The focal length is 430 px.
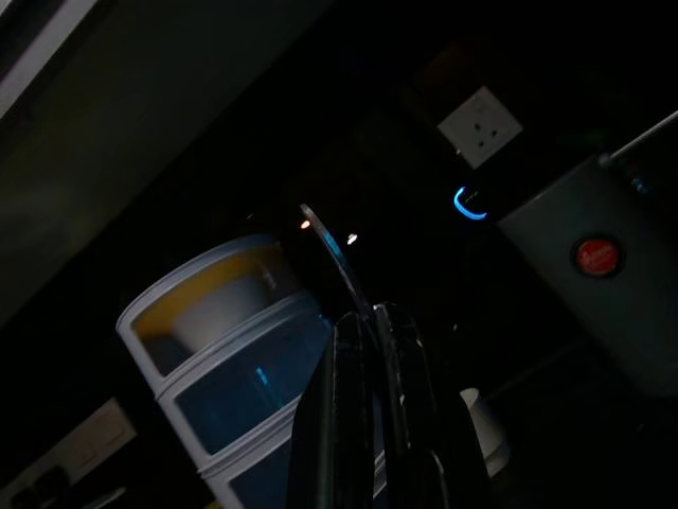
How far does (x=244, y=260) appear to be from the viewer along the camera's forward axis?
51.7cm

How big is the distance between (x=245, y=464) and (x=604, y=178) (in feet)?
1.551

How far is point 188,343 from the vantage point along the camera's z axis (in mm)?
524

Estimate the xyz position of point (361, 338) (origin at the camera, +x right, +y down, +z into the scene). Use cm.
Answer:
(0.4, 1.7, 8.9)

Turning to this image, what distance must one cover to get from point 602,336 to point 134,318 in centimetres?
51.9

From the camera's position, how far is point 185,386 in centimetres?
47.0

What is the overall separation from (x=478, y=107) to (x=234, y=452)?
535 mm

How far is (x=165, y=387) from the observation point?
48.3 cm

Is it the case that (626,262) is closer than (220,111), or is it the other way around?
(626,262)

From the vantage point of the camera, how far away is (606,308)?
43.4 cm

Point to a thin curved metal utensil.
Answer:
(336,261)

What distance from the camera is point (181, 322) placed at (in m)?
0.522

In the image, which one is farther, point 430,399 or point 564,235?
point 564,235

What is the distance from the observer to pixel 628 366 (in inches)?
17.52

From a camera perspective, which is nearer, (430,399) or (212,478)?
(430,399)

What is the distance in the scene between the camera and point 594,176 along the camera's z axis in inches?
16.82

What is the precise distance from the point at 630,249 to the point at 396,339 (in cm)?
42.8

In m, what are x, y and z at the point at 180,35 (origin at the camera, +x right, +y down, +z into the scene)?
(-0.179, -0.244, 0.474)
